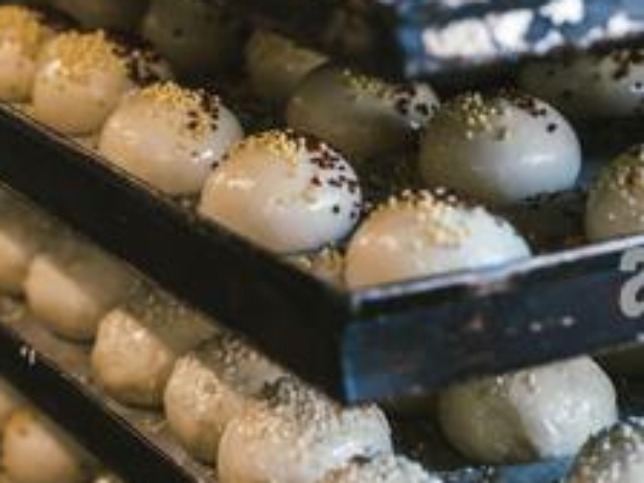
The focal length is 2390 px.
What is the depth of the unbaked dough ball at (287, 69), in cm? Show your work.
Endpoints: (252, 32), (320, 67)
Real size ≈ 8.9 cm
Apparent size = √((320 - 252)² + (67 - 32)²) = 76 px
Distance from the camera = focal length · real size / apparent size = 2390 · 8.9 / 76 = 279.9 cm
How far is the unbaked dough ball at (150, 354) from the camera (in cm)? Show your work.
Endpoints: (175, 299), (108, 394)
Real size ≈ 12.8 cm
Apparent size = √((175 - 108)² + (394 - 299)²) = 116 px
Distance from the camera = focal length · real size / apparent size = 2390 · 12.8 / 116 = 263.7 cm
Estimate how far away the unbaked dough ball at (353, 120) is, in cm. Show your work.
Endpoints: (287, 103), (420, 129)
Real size ≈ 14.7 cm
Apparent size = √((420 - 287)² + (129 - 103)²) = 136 px
Distance from the camera = focal length · real size / apparent size = 2390 · 14.7 / 136 = 258.3 cm
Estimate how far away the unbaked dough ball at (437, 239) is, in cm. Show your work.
Endpoints: (343, 278), (527, 244)
Real size ≈ 17.4 cm
Apparent size = √((527 - 343)² + (278 - 244)²) = 187 px
Distance from the camera = focal length · real size / apparent size = 2390 · 17.4 / 187 = 222.4 cm
